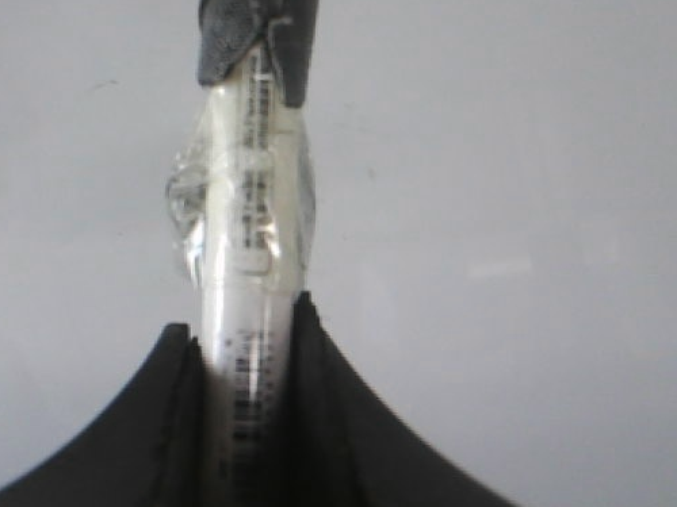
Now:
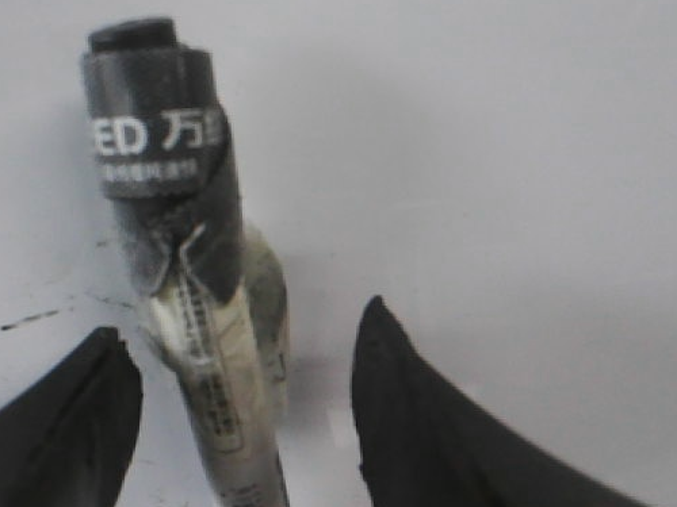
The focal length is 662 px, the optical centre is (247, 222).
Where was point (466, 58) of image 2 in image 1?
out of view
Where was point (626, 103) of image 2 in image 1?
out of view
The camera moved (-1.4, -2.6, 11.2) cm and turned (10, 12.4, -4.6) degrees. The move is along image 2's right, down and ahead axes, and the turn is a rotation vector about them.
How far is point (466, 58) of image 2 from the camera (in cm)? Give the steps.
In image 1: out of view, so can't triangulate
Depth by eye ≈ 13.2 cm
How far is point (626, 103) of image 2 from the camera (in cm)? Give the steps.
In image 1: out of view, so can't triangulate
Depth by eye ≈ 14.1 cm
